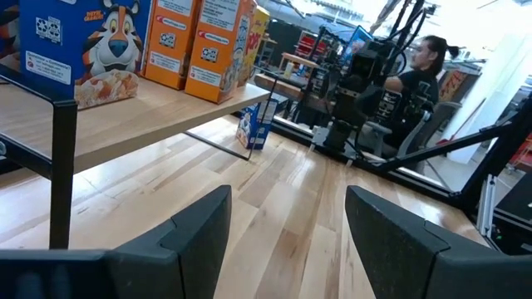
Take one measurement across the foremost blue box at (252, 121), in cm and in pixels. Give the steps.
Physical size ≈ 7.1 cm
Endpoints: (241, 119), (270, 126)
Size in the image = √((270 − 241)² + (126 − 119)²) = 30 px
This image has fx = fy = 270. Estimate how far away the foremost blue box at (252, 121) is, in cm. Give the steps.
Depth = focal length × physical size / size in the image = 270 × 7.1 / 30 = 63.9 cm
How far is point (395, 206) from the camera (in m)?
0.086
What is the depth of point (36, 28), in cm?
16.8
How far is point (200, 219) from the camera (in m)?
0.074
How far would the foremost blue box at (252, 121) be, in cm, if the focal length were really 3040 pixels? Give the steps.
Depth = focal length × physical size / size in the image = 3040 × 7.1 / 30 = 719.5 cm
